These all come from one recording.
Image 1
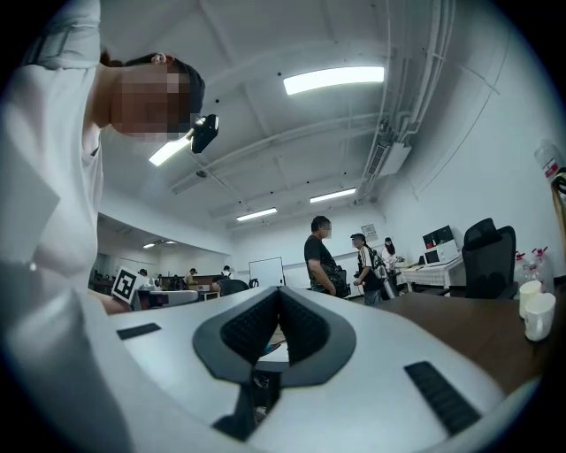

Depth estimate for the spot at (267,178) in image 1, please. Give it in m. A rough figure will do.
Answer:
roughly 3.4 m
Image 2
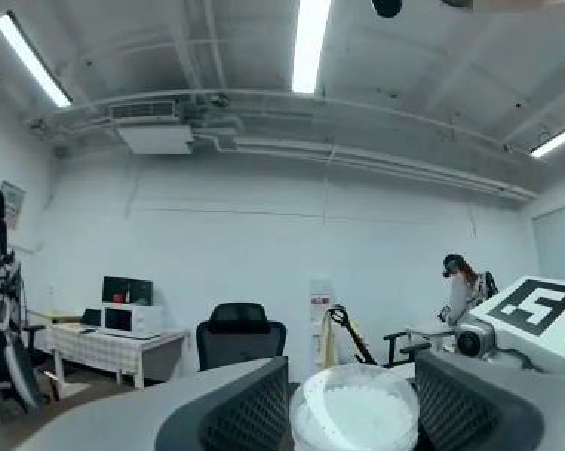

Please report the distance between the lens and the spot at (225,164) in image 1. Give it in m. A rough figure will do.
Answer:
roughly 2.8 m
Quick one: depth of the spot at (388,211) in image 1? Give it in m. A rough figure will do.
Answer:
roughly 3.6 m
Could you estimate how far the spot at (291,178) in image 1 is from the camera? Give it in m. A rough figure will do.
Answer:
roughly 3.5 m
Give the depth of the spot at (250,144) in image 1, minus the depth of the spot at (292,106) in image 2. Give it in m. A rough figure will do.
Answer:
-0.5 m
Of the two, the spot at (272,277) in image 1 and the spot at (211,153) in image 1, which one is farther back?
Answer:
the spot at (272,277) in image 1
